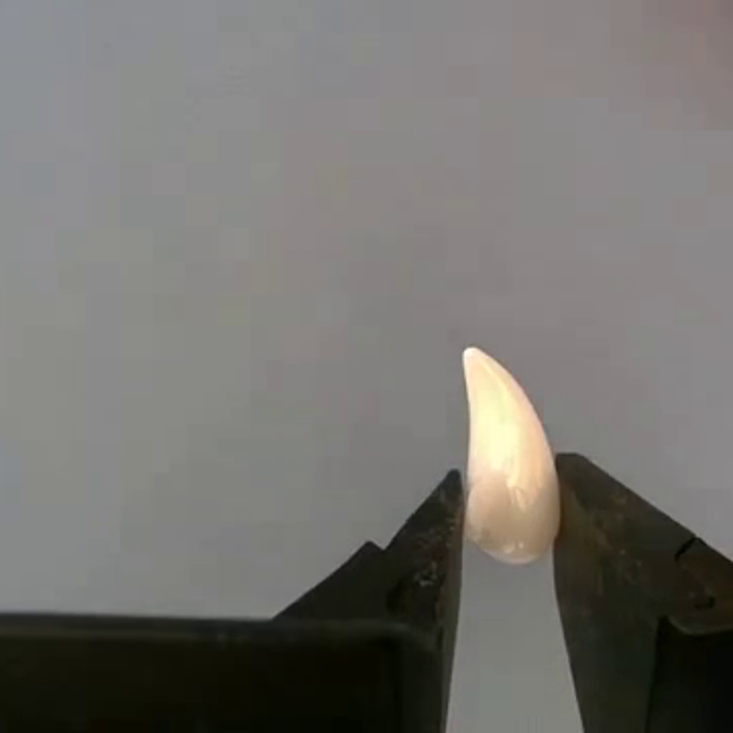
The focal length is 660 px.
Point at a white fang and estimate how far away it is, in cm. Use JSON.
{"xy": [505, 459], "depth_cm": 10.9}
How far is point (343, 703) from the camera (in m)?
0.036
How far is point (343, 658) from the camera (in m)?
0.035
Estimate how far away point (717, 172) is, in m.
0.140
